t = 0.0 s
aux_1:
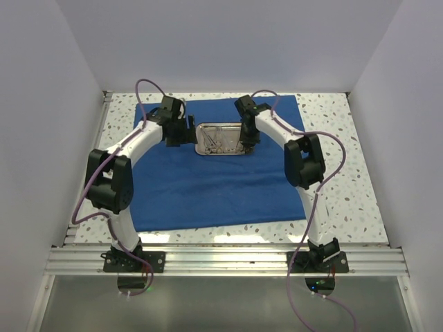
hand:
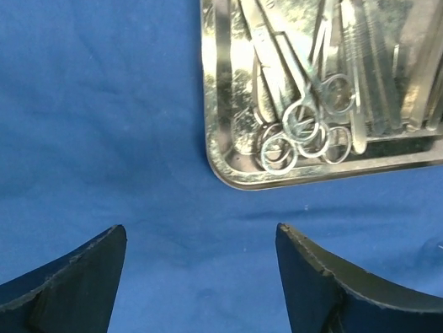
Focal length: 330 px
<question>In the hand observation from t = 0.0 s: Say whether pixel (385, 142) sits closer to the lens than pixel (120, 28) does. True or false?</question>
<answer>False.</answer>
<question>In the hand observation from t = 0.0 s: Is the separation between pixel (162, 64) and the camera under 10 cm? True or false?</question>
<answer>False.</answer>
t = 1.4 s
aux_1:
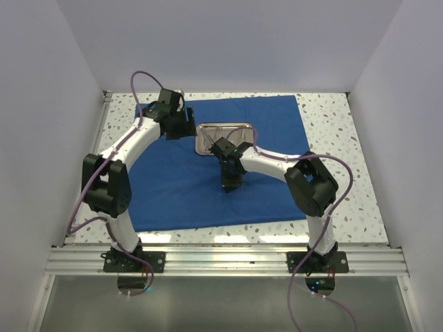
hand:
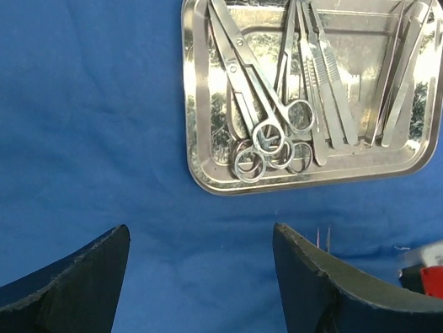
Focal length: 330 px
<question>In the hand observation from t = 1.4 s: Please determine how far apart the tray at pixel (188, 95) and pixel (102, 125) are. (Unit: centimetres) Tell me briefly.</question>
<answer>approx 6.6 cm</answer>
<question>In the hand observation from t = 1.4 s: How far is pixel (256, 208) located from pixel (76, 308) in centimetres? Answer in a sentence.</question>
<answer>My estimate is 20.4 cm.</answer>
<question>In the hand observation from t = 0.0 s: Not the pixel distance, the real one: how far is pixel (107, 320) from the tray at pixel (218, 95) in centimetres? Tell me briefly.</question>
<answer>approx 14.1 cm</answer>
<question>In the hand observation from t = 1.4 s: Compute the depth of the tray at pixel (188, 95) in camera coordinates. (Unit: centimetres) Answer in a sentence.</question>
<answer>The tray at pixel (188, 95) sits about 24.6 cm away.</answer>
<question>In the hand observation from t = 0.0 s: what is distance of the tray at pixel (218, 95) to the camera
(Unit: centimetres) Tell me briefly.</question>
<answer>Somewhere near 20.8 cm.</answer>
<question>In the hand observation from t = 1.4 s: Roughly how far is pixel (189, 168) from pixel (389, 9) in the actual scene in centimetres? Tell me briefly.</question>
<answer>About 21.8 cm apart.</answer>
